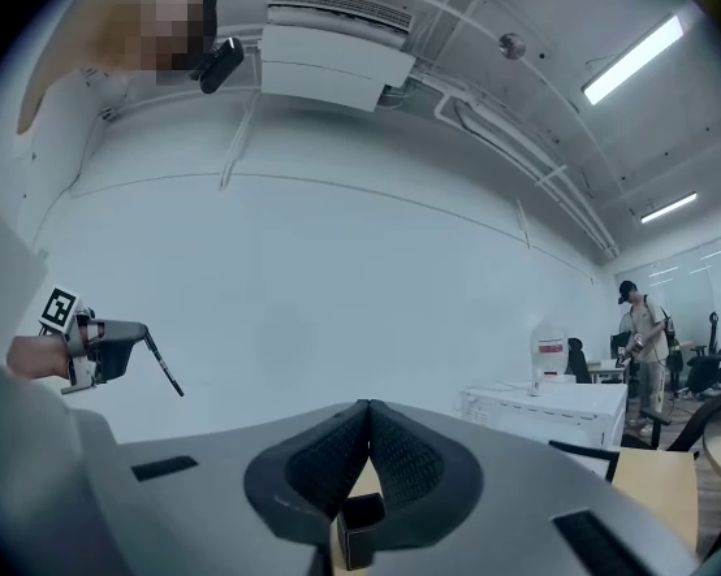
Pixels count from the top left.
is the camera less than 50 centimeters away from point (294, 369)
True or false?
False.
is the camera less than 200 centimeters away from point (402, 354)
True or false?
True.
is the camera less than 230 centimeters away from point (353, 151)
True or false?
True.
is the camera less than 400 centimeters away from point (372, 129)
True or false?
True.
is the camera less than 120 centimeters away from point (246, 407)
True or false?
True.
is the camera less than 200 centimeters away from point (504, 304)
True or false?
True.
